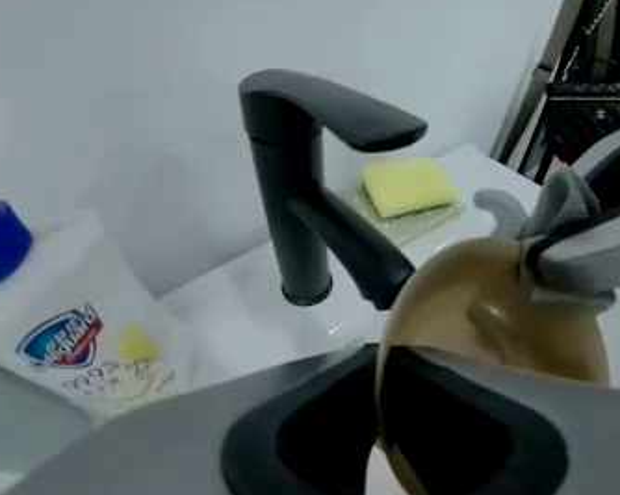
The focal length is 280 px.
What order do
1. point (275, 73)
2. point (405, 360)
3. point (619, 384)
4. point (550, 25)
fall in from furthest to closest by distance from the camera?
1. point (550, 25)
2. point (619, 384)
3. point (275, 73)
4. point (405, 360)

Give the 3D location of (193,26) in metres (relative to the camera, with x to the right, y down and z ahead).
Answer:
(-0.087, -0.143, 0.157)

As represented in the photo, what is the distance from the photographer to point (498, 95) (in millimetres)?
361

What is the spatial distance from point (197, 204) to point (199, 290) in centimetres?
7.4

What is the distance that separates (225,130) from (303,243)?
11.4cm

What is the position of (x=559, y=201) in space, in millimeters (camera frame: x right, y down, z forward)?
(106, -18, 89)

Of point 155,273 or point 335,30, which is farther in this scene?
point 155,273

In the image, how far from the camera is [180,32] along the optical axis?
0.511 feet

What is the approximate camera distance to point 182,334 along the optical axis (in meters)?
0.205

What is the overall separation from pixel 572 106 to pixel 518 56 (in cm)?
13.9

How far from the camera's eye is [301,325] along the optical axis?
233 millimetres

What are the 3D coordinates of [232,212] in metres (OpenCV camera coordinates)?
(-0.073, -0.032, 0.266)

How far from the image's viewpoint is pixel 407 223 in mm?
269

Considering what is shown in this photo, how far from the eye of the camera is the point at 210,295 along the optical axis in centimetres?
25.1

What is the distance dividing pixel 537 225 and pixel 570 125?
47.4cm

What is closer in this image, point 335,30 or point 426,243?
point 335,30

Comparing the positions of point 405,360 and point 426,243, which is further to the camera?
point 426,243

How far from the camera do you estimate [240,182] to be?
0.252 m

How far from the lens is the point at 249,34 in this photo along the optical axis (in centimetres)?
17.6

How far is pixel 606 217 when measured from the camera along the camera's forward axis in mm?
70

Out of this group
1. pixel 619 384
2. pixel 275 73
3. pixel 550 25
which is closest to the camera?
pixel 275 73

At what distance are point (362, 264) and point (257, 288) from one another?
15.3 centimetres

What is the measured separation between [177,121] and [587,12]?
633 millimetres
